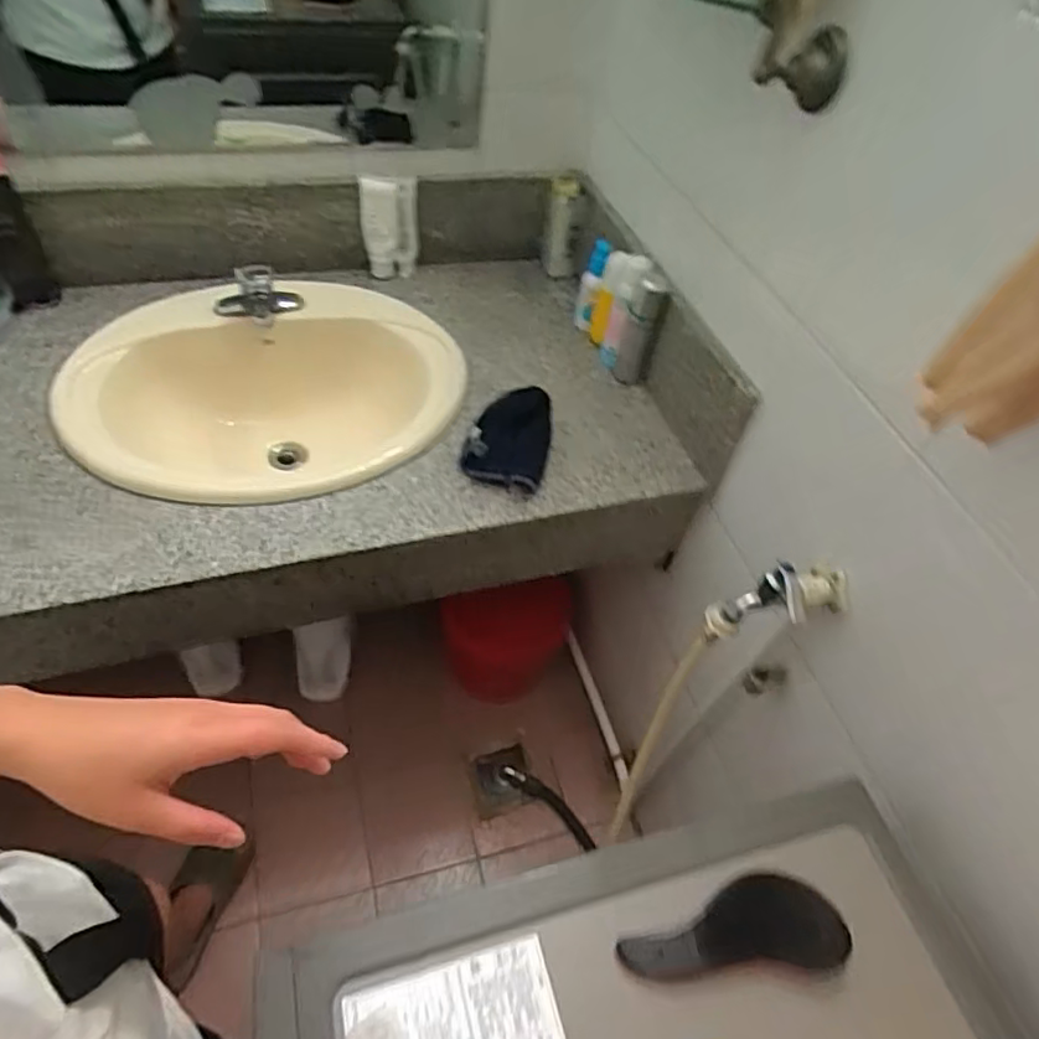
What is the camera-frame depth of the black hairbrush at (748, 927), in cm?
55.0
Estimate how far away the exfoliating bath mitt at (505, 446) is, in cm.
93.2
